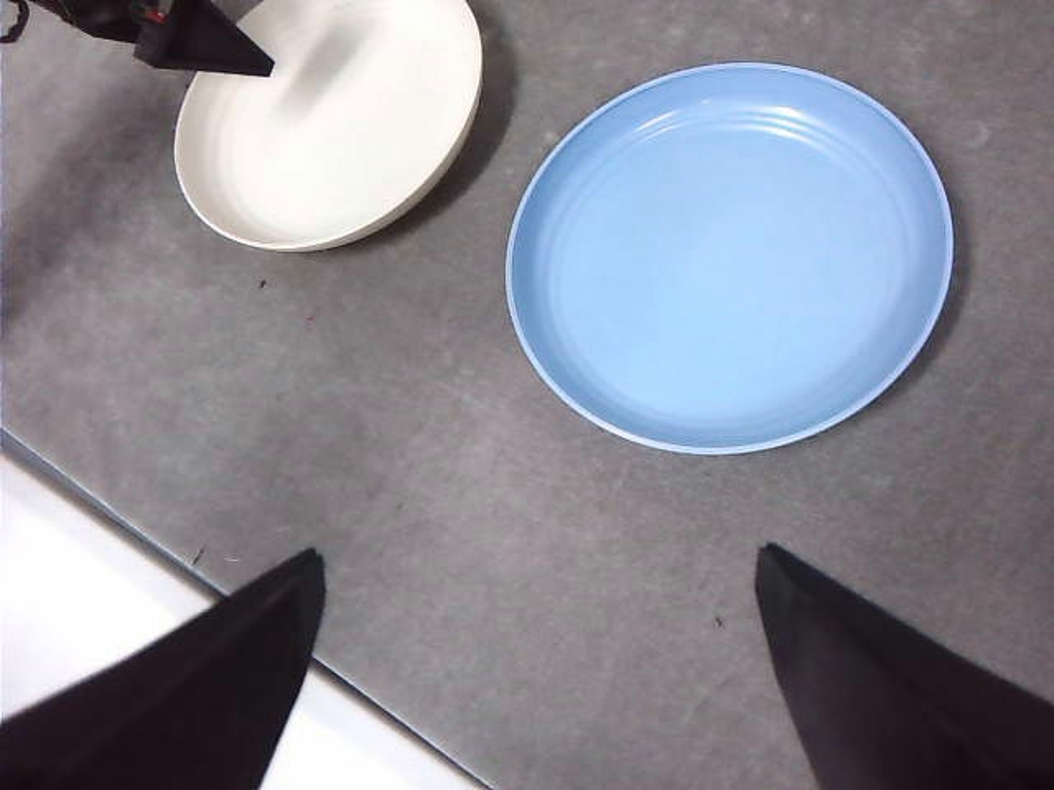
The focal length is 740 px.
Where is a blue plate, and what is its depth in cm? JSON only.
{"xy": [732, 255], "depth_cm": 36.5}
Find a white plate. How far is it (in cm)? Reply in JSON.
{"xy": [328, 124], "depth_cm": 45.6}
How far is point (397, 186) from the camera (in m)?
0.425
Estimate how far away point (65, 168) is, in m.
0.518
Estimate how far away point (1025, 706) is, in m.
0.075
